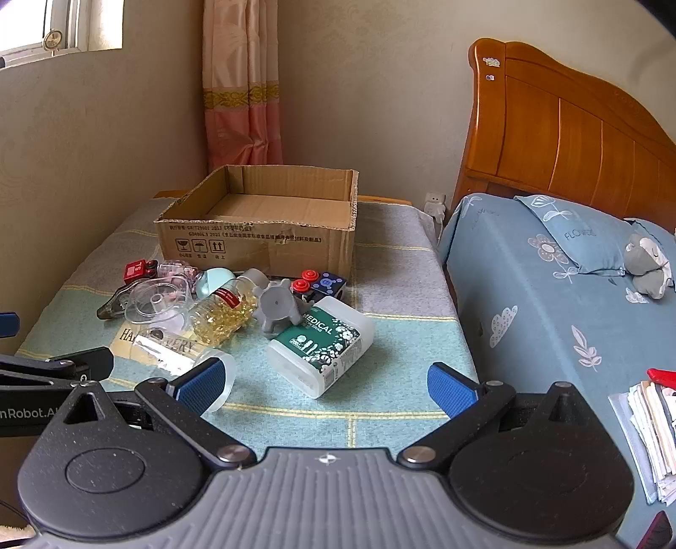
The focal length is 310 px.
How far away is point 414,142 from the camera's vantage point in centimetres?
111.8

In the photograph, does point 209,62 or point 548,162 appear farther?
point 548,162

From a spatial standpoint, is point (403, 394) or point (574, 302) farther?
point (574, 302)

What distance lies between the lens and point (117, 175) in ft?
1.730

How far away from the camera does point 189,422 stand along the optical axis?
0.220 ft

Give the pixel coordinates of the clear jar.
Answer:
[186,354]

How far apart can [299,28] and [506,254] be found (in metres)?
1.058

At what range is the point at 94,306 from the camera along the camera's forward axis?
1.101 feet

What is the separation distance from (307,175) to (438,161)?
2.761ft

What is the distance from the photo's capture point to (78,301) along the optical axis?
1.105 feet

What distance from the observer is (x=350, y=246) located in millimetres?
358

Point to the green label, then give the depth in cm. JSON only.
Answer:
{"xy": [321, 351], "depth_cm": 26.1}

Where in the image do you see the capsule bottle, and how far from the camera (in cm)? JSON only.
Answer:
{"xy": [224, 313], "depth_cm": 30.0}

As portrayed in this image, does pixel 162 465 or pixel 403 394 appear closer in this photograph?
pixel 162 465

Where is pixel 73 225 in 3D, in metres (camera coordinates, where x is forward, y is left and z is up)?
(0.425, 0.457, 0.116)

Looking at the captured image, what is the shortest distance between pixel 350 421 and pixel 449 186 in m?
1.214

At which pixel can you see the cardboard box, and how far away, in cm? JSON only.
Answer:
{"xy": [258, 241], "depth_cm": 36.0}

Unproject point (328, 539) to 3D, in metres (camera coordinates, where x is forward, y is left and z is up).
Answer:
(0.036, 0.000, -0.037)

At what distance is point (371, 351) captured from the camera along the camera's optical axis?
0.318 metres

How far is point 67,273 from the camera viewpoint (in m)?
0.425

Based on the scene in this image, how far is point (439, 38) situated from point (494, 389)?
4.212ft
